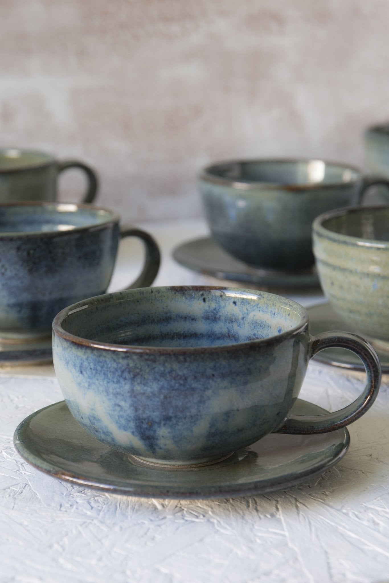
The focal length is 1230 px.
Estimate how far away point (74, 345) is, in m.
0.56
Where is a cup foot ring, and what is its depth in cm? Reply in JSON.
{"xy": [178, 465], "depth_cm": 57.1}
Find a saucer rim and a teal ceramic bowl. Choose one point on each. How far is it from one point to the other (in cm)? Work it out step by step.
Saucer rim: at (160, 490), depth ≈ 53.8 cm
Teal ceramic bowl: at (192, 371), depth ≈ 53.9 cm
Difference across the image ≈ 5.4 cm
Depth difference = 53.9 - 53.8 = 0.1 cm
Distance = √(difference across the image² + depth difference²) = √(5.4² + 0.1²) = 5.4 cm
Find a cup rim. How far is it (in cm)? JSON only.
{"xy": [173, 350], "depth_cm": 53.7}
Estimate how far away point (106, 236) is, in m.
0.75
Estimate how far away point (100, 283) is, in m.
0.76
